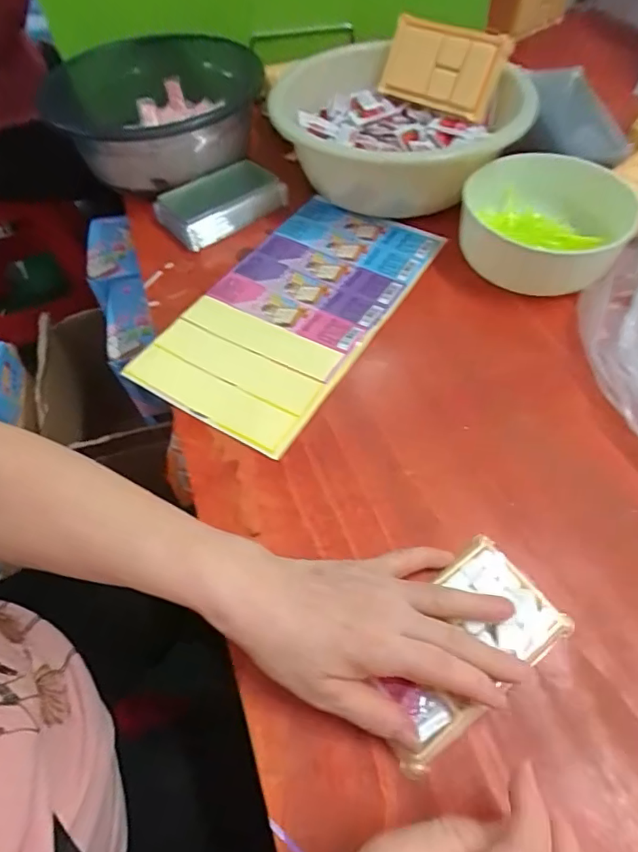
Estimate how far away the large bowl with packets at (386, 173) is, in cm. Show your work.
Edge pixels: (268, 92), (517, 141)
Physical span ≈ 29.5 cm
Span in the image = √((517 - 268)² + (141 - 92)²) = 254 px
Focal length ≈ 510 px
Distance = focal length × physical span / span in the image = 510 × 29.5 / 254 = 59.2 cm
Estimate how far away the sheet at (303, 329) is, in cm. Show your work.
Edge pixels: (360, 216), (200, 421)
Physical span ≈ 26.3 cm
Span in the image = √((360 - 200)² + (421 - 216)²) = 260 px
Distance = focal length × physical span / span in the image = 510 × 26.3 / 260 = 51.6 cm
